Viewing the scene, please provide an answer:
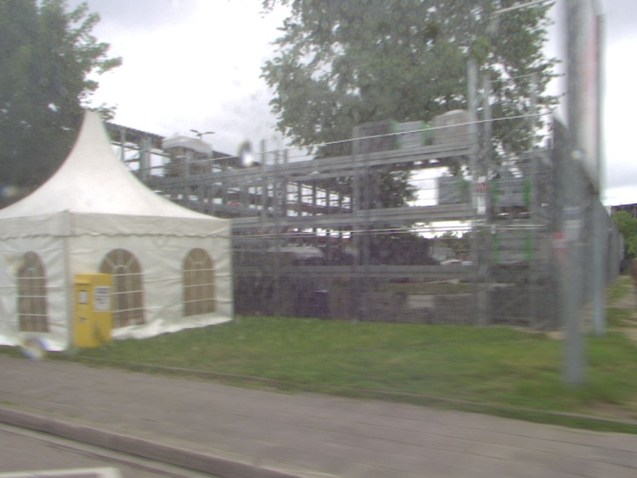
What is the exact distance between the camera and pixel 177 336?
10040mm

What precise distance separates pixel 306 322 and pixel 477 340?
3.68 m

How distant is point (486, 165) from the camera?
12136 mm

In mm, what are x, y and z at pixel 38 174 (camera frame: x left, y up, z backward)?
(7749, 1709, -15095)

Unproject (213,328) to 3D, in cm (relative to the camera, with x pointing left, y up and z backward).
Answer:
(226, -186, -1149)

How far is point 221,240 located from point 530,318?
738 cm

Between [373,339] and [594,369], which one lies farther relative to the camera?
[373,339]

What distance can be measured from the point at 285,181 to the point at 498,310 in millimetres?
6664

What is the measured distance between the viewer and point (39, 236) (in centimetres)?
966

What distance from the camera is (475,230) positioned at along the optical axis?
418 inches

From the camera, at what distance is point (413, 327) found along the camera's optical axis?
398 inches

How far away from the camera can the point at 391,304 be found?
12.1m

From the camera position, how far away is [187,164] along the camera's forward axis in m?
15.0

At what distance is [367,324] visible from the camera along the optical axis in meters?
11.0

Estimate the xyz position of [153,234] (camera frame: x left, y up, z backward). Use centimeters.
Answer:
(330, 8, -1074)

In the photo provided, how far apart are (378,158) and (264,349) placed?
17.9 feet

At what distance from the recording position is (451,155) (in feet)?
37.4

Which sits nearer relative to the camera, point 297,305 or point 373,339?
point 373,339

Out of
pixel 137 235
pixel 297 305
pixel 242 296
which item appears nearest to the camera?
pixel 137 235

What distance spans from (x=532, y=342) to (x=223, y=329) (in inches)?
237

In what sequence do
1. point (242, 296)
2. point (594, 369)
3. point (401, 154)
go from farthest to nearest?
point (242, 296)
point (401, 154)
point (594, 369)

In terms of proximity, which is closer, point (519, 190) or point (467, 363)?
point (467, 363)

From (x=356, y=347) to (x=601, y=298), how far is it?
14.2 ft
